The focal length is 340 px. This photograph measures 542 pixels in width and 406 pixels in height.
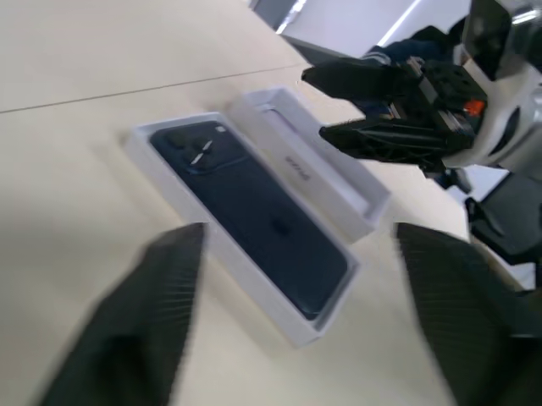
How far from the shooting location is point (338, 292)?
0.743ft

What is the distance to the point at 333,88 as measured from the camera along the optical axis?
9.45 inches

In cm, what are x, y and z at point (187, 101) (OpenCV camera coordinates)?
(-7.5, -9.4, 29.9)

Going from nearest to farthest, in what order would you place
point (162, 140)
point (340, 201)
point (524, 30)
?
point (524, 30)
point (162, 140)
point (340, 201)

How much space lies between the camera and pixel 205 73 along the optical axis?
34.8 centimetres

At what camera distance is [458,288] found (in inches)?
2.83

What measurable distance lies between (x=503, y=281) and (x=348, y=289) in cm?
17.4

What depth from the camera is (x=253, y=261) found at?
0.20 m

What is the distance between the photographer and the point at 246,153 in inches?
10.39

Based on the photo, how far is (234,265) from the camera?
0.20 m

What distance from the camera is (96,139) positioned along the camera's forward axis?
0.21 m

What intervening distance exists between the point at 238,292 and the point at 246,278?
0.01 meters

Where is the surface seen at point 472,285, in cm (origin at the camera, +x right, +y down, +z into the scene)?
(4.2, 1.7, 6.9)

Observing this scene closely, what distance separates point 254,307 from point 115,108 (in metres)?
0.17

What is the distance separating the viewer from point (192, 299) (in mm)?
85

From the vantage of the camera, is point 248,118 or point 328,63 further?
point 248,118

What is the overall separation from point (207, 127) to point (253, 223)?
0.290 ft

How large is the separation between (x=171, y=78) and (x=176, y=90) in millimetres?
18

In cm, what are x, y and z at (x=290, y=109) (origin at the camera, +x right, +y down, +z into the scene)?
(2.1, -10.7, 37.4)

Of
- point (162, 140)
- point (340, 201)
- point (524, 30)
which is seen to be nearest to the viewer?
point (524, 30)

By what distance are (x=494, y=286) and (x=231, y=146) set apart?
214mm

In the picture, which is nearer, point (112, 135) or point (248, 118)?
point (112, 135)

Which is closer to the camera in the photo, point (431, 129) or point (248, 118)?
point (431, 129)
